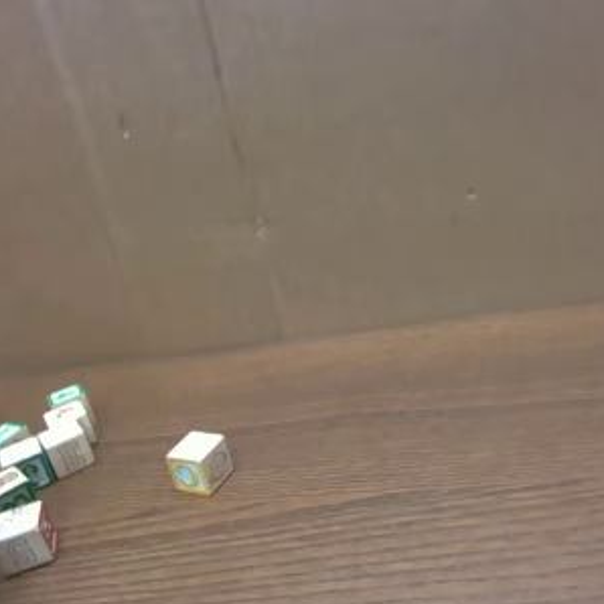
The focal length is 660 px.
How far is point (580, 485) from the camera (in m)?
0.376
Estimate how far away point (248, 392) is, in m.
0.572
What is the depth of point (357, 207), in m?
0.585
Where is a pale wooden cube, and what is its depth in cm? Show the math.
Pixel: (199, 459)
Endpoints: (176, 486), (224, 439)
Span in the image = √((224 - 176)² + (486 - 439)²) = 67 px
Real span ≈ 4.6 cm
Depth = focal length × real span / span in the image = 660 × 4.6 / 67 = 45.3 cm
